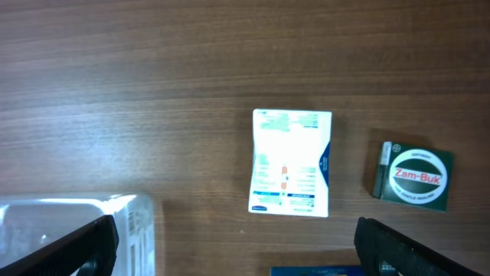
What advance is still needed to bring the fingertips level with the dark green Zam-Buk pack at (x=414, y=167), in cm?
About 14.8 cm.

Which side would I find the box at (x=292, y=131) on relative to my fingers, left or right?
Right!

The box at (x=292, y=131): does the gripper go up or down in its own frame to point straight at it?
In the end effector's frame, pointing straight at the box at (x=292, y=131) requires the gripper to move down.

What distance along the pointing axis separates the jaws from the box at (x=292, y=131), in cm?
The box at (x=292, y=131) is 16.2 cm ahead.

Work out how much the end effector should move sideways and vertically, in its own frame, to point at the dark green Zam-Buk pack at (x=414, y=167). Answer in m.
It's 0.177 m to the right and 0.063 m down.

